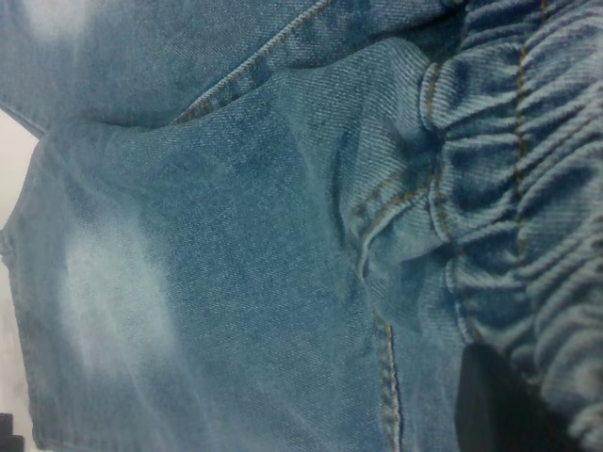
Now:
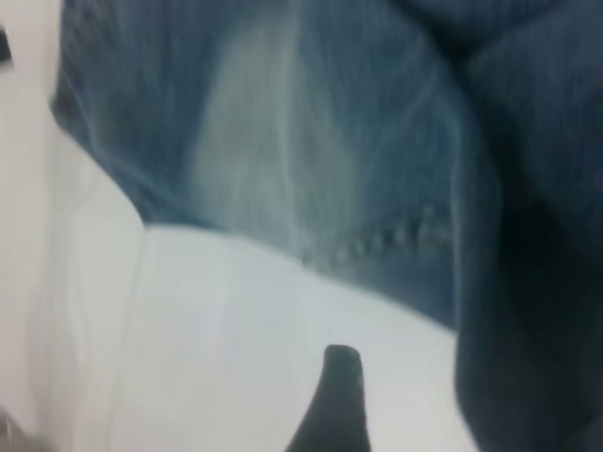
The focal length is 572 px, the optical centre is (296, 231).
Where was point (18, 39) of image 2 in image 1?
out of view
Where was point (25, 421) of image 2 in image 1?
out of view
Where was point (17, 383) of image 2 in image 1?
out of view
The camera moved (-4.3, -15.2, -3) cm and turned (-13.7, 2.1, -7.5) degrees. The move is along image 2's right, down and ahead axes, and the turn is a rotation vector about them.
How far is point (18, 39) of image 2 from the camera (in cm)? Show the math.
Match in image 1: out of view, so can't triangulate
Depth by eye ~ 48.0 cm
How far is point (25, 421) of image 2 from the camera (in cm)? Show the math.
Match in image 1: out of view, so can't triangulate
Depth by eye ~ 62.5 cm
